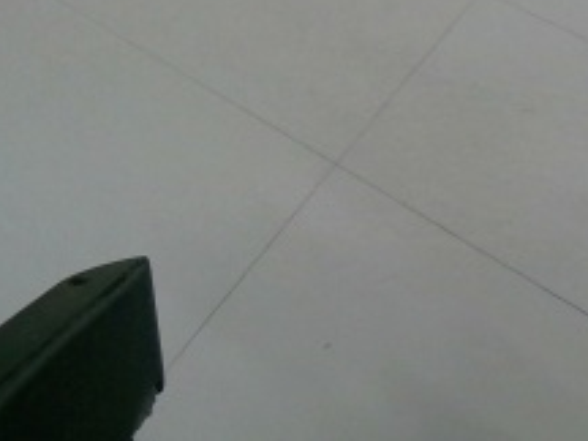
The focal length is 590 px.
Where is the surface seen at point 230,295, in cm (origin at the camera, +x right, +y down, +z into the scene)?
(-1.9, 2.3, 18.3)

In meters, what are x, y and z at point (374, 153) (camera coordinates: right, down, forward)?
(0.027, -0.022, 0.197)

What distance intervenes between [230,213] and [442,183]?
0.069 meters

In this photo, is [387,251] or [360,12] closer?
[387,251]

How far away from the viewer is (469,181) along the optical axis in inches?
7.36

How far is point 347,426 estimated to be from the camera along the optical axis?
0.161 meters

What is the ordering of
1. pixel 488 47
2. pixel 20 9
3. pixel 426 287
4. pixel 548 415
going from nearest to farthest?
pixel 548 415, pixel 426 287, pixel 488 47, pixel 20 9

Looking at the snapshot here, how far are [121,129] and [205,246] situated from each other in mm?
56

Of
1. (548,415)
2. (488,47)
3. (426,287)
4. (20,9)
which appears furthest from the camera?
(20,9)

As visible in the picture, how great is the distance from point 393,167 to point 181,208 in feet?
0.230

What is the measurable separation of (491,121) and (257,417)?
12.1 centimetres

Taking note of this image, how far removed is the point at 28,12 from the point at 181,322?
0.144 m

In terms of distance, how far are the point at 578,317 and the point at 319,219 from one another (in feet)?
0.277

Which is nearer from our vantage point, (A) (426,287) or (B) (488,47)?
(A) (426,287)

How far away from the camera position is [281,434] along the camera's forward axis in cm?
16.3

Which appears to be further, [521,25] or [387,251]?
[521,25]

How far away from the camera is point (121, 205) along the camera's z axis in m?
0.203

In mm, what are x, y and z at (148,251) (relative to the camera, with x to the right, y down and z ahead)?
(-44, 10, 194)

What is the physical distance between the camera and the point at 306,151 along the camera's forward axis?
0.661ft

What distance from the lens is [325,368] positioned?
0.169 m

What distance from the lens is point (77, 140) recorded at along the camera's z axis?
217 mm

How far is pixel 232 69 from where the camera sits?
0.726ft

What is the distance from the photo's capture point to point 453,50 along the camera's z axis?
210 millimetres
